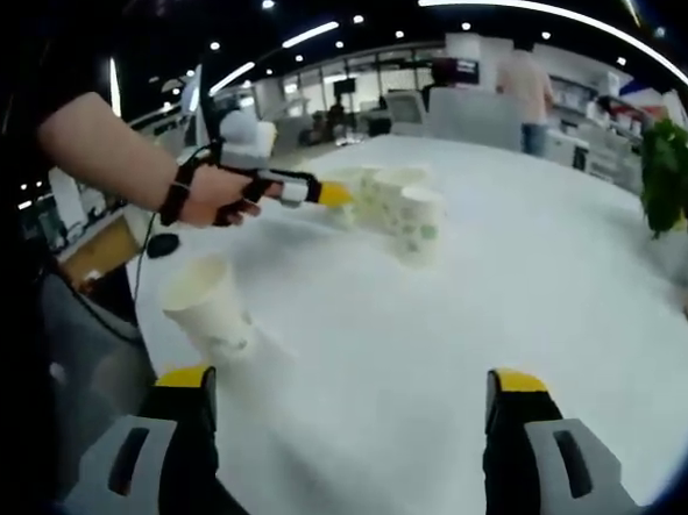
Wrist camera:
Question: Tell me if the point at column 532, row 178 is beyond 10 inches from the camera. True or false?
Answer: true

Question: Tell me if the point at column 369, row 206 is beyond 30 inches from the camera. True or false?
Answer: false

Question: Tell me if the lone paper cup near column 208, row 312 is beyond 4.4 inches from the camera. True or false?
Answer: true

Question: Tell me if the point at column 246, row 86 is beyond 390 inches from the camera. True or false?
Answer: false

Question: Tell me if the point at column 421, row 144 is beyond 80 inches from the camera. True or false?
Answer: false

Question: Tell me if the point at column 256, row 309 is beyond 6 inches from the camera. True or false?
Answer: true

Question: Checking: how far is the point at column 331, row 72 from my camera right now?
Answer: ~167.4 inches

